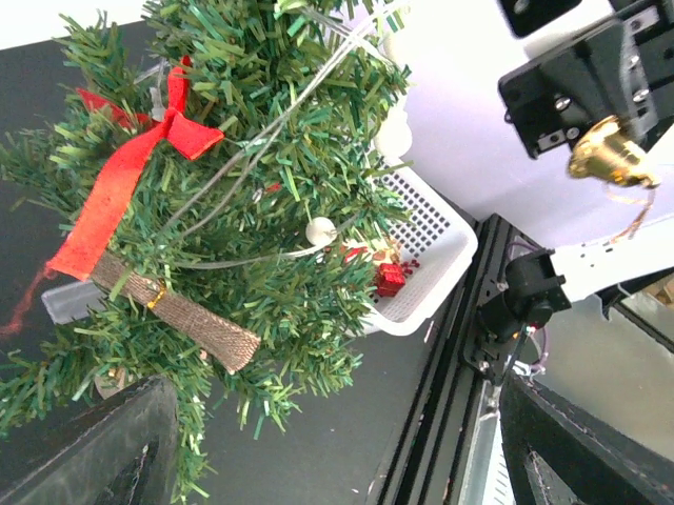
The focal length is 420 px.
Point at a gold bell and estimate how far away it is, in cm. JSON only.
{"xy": [605, 155], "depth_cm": 20.1}
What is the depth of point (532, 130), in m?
0.284
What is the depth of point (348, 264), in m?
0.244
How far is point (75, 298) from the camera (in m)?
0.403
